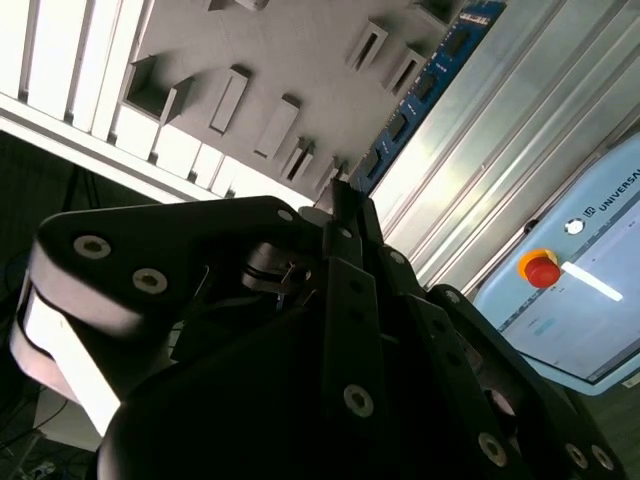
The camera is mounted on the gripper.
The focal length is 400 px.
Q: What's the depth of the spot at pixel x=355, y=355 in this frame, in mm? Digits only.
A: 76
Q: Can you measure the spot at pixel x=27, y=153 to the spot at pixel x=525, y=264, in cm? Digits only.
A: 142.1
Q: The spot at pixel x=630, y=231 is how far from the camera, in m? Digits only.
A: 0.364
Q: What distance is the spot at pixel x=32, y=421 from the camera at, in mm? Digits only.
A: 1878
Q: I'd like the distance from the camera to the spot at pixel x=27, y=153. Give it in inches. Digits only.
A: 48.1
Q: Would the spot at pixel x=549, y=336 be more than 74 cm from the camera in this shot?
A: No
